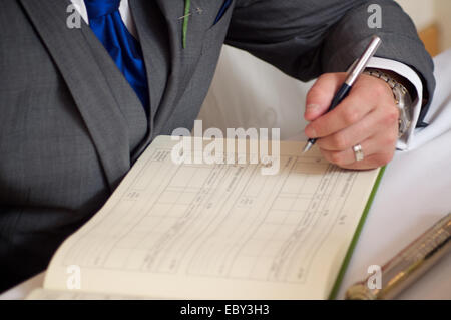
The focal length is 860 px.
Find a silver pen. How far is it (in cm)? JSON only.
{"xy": [351, 79], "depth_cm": 81.2}
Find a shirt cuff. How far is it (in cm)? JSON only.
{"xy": [414, 82], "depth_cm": 88.7}
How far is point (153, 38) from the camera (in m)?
0.904
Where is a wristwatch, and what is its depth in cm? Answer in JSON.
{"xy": [399, 99], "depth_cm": 86.9}
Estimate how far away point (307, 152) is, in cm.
83.3
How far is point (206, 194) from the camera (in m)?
0.777
